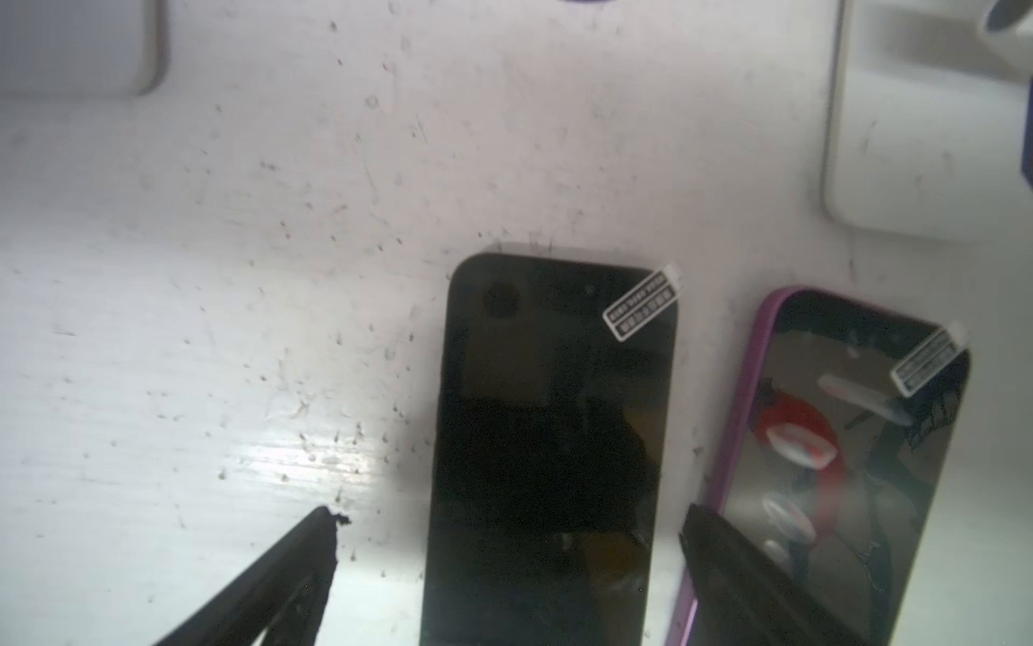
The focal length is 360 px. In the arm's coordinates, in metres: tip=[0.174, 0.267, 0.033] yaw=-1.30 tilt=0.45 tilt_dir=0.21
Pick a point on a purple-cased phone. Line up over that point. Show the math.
Purple-cased phone: at (838, 447)
Where the gripper would land: (508, 484)
Error right in the image: about 0.108 m
Error up in the image: about 0.009 m
Image right, in the arm's axes = (cos(yaw), sin(yaw)) = (cos(-1.30), sin(-1.30)) = (0.267, -0.964)
Image up, in the arm's axes = (-sin(yaw), cos(yaw)) = (0.964, 0.267)
Move = error right * image right + error up * image up = 0.108 * (0.267, -0.964) + 0.009 * (0.964, 0.267) = (0.038, -0.102) m
New position = tip + move = (0.174, 0.267) + (0.038, -0.102) = (0.212, 0.165) m
Length of the move = sqrt(0.038^2 + (-0.102)^2) = 0.109 m
Already lined up (within 0.02 m)? 0.109 >= 0.02, so no
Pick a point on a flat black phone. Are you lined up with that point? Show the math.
Flat black phone: at (553, 419)
Where the gripper would land: (508, 484)
Error right in the image: about 0.015 m
Error up in the image: about 0.020 m
Image right, in the arm's axes = (cos(yaw), sin(yaw)) = (cos(-1.30), sin(-1.30)) = (0.267, -0.964)
Image up, in the arm's axes = (-sin(yaw), cos(yaw)) = (0.964, 0.267)
Move = error right * image right + error up * image up = 0.015 * (0.267, -0.964) + 0.020 * (0.964, 0.267) = (0.023, -0.009) m
New position = tip + move = (0.174, 0.267) + (0.023, -0.009) = (0.197, 0.258) m
Length of the move = sqrt(0.023^2 + (-0.009)^2) = 0.025 m
Lined up (within 0.02 m)? 0.025 >= 0.02, so no
